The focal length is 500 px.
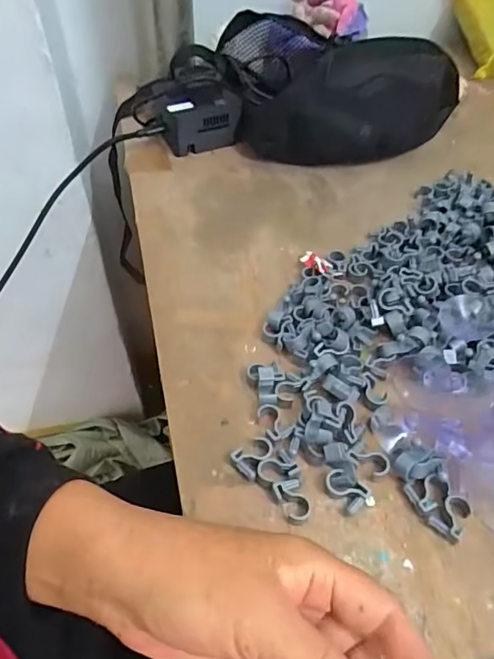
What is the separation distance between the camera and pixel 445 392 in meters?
0.334

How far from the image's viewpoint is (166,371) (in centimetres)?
34.6

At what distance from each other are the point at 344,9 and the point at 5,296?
58.6 cm

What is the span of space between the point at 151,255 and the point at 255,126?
7.54 inches

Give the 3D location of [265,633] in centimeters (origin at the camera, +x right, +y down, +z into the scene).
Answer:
(0.7, 10.9, 17.6)

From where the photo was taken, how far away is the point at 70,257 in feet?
2.273

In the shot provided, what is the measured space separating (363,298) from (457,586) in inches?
8.02

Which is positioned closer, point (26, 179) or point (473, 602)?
point (473, 602)

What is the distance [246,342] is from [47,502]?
191mm

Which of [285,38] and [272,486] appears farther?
[285,38]

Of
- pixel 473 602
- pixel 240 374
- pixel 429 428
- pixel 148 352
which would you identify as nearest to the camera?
pixel 473 602

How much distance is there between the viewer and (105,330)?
2.661 ft

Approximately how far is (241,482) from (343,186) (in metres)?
0.339

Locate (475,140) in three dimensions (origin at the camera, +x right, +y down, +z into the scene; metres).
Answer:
(0.249, -0.206, 0.572)

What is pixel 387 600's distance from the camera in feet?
0.658

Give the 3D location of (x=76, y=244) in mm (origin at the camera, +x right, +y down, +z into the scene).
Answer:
(-230, -114, 675)

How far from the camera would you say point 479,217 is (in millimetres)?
441

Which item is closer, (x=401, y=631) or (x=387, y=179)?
(x=401, y=631)

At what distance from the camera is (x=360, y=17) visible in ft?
2.072

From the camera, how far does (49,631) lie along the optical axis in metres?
0.399

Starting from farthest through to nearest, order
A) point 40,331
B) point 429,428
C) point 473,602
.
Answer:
point 40,331 → point 429,428 → point 473,602

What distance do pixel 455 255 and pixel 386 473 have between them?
0.218 meters

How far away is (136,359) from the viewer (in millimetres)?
1009
